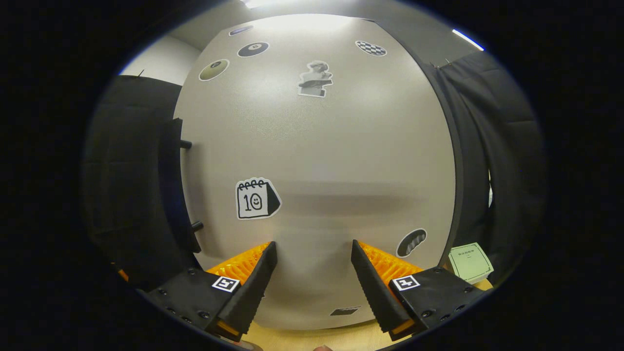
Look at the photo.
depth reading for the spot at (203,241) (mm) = 138
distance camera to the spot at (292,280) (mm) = 144
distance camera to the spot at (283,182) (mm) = 141
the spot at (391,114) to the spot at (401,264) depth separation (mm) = 59
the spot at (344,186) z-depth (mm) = 145
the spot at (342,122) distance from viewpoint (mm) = 144
